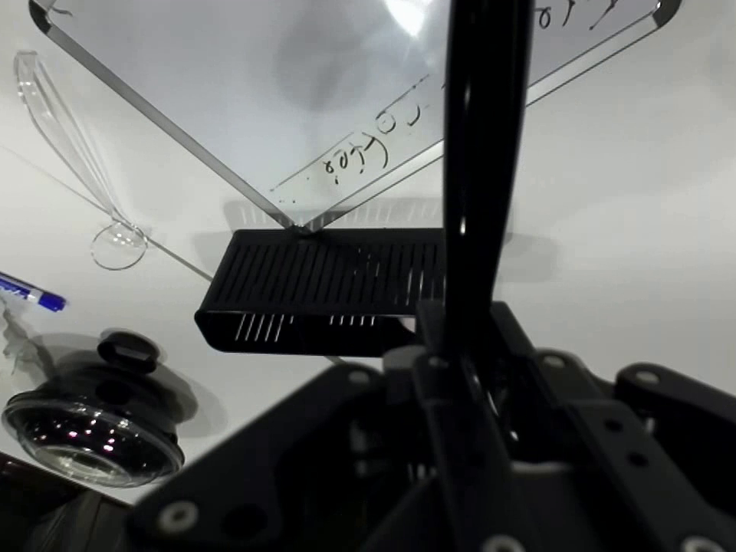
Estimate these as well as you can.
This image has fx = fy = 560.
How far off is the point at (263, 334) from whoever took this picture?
Maybe 51.5 cm.
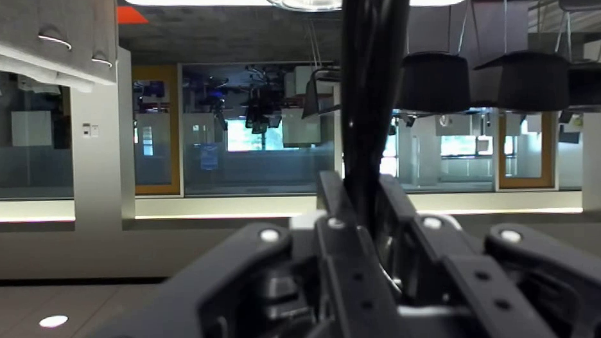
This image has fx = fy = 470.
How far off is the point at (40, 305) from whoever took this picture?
Maybe 418.3 cm.
